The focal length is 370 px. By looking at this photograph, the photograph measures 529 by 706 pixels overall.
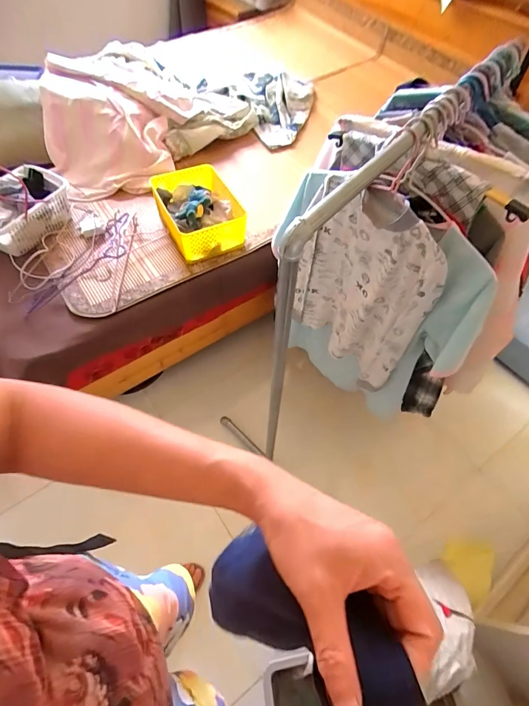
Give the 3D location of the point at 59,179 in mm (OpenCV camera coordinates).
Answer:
(-597, -505, 1068)

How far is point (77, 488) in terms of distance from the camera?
1128 mm

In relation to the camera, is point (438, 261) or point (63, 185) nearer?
point (438, 261)

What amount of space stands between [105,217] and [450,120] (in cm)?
98.0

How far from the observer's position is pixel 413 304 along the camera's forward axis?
2.201 ft

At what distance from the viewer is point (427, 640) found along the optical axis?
0.187 metres

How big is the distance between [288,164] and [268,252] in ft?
1.342

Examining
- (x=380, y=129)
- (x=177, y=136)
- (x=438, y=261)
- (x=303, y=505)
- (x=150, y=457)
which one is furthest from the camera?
(x=177, y=136)

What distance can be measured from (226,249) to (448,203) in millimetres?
641

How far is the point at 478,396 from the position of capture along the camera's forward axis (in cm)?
128.2

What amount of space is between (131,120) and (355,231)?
0.903m

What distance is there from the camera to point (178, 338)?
3.876 feet

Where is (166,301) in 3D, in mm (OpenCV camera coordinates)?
(-274, -143, 1022)

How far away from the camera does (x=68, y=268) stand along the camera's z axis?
1.035 metres

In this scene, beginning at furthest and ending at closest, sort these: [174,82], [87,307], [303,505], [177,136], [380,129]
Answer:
[174,82] → [177,136] → [87,307] → [380,129] → [303,505]

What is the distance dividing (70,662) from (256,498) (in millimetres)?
208

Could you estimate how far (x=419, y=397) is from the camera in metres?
0.943

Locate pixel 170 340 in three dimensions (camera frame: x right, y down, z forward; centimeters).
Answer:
(-29.6, -4.0, 116.5)

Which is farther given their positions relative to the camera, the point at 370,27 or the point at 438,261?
the point at 370,27

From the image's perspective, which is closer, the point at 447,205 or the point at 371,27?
the point at 447,205

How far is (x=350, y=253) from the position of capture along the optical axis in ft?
2.512

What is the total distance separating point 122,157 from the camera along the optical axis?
114.6 centimetres

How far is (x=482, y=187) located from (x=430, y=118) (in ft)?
0.433
